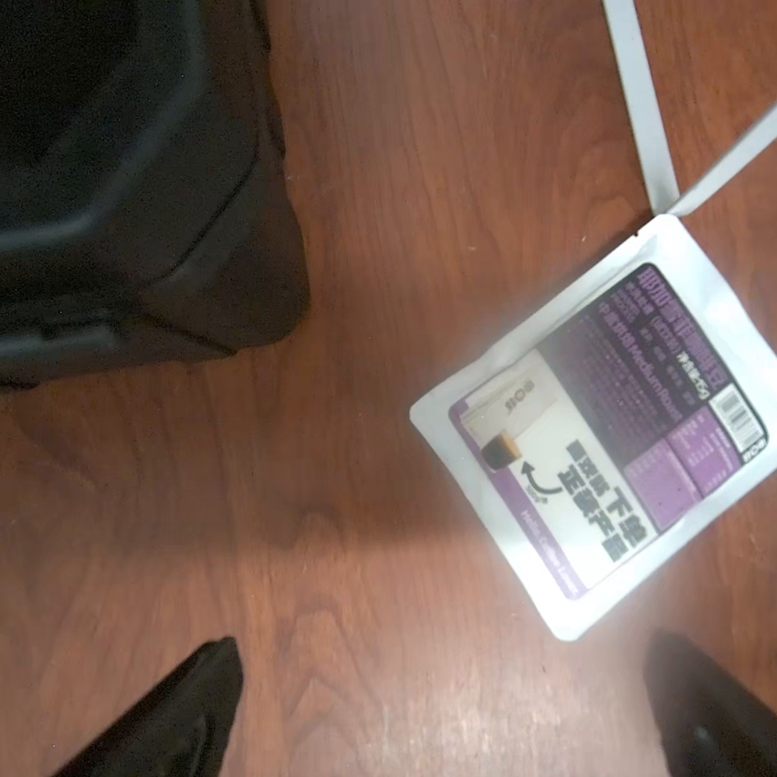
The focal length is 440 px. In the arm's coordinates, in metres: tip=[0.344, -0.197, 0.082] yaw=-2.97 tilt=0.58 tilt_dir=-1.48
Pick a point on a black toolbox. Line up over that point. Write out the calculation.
Black toolbox: at (62, 218)
Where the gripper would land: (438, 567)
Error right in the picture ≈ -0.049 m
Error up in the picture ≈ 0.066 m
Picture right, in the arm's axes = (cos(yaw), sin(yaw)) = (cos(-2.97), sin(-2.97)) = (-0.985, -0.171)
Picture up, in the arm's axes = (-sin(yaw), cos(yaw)) = (0.171, -0.985)
Move = error right · picture right + error up · picture up = -0.049 · (-0.985, -0.171) + 0.066 · (0.171, -0.985) = (0.060, -0.057) m
Goal = tip + move = (0.344, -0.197) + (0.060, -0.057) = (0.404, -0.254) m
Length of the move = √(0.060² + (-0.057)²) = 0.083 m
Lined up before the move (within 0.02 m)? 0.083 ≥ 0.02, so no
